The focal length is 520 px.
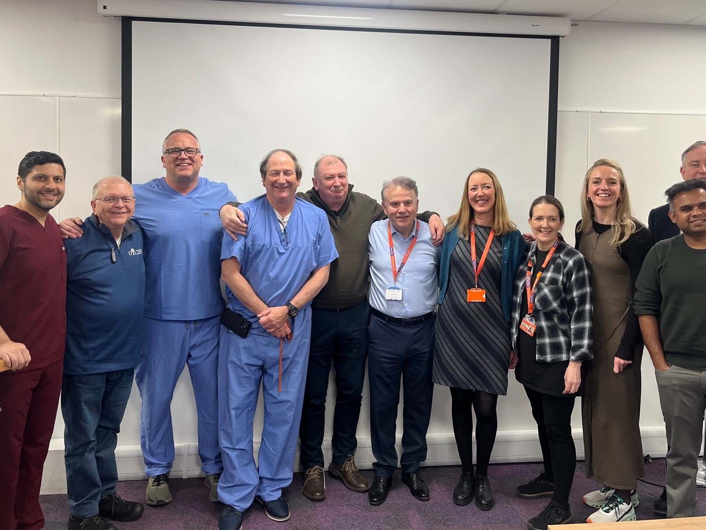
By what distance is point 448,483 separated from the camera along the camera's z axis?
10.1 feet

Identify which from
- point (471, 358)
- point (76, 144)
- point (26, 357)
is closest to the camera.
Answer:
point (26, 357)

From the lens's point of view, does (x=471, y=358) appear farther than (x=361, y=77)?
No

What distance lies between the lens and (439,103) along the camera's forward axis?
330 centimetres

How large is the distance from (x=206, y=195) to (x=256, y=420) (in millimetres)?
1430

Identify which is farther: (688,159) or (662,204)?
(662,204)

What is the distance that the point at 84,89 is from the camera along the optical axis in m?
3.18

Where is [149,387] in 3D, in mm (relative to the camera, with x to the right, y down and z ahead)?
(-1055, 633, 2751)

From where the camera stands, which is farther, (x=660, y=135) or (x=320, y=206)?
(x=660, y=135)

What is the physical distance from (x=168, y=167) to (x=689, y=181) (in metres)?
2.48

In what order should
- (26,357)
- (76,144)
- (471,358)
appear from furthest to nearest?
(76,144), (471,358), (26,357)

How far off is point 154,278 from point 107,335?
0.40 meters

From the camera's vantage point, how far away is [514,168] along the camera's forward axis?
11.0 feet

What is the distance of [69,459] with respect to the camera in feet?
8.05

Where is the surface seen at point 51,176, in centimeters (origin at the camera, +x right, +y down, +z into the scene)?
(-125, -37, 222)

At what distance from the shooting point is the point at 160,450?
2860 mm

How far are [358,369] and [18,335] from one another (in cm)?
163

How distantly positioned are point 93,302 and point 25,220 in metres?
0.44

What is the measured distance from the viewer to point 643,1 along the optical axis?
3101 millimetres

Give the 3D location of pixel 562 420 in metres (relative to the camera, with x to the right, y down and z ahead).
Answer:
(1.02, 0.75, 2.50)

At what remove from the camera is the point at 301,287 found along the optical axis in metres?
2.65

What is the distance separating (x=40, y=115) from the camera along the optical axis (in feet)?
10.3

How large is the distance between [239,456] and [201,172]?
1654 millimetres
